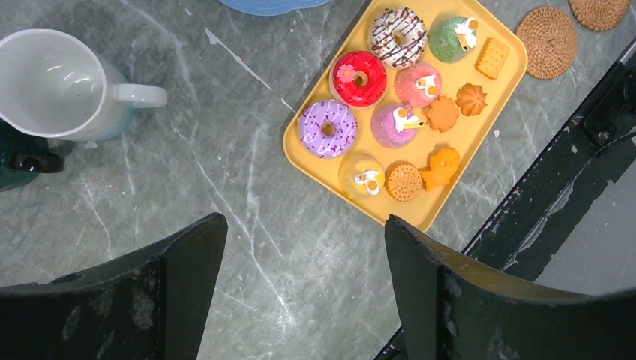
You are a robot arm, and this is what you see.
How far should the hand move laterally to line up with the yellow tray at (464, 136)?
Right by 20.1 cm
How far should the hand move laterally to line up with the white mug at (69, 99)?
Left by 25.6 cm
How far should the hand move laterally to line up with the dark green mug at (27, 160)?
Left by 24.8 cm
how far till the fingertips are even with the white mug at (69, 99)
19.6 cm
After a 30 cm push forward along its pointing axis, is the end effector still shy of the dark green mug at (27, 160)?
No
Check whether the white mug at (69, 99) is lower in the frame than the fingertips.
No
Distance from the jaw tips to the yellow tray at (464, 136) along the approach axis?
24.2 cm
